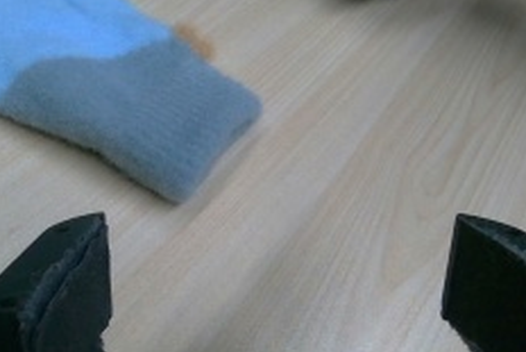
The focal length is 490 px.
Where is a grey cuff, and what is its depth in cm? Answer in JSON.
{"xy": [146, 105], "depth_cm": 15.9}
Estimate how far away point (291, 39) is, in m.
0.23
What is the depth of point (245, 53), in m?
0.21
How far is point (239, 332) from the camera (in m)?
0.14
